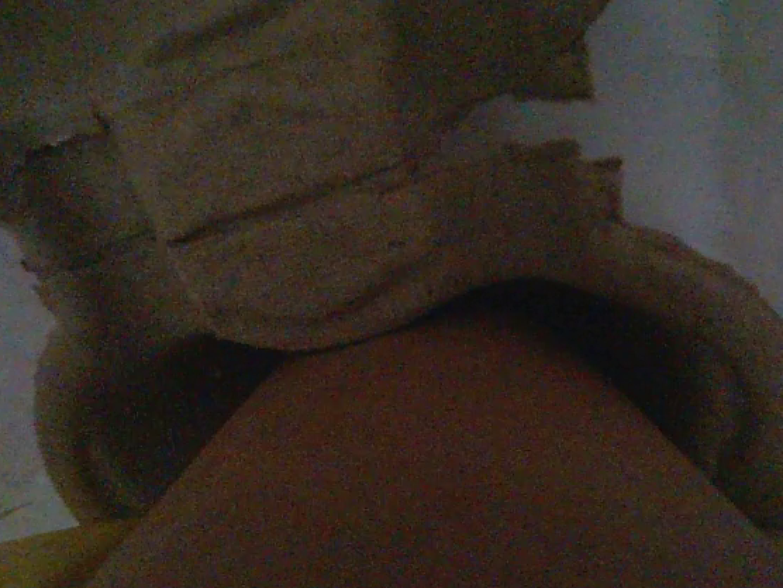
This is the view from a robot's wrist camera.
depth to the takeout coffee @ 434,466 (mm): 60
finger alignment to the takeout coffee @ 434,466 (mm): right 1; up 33
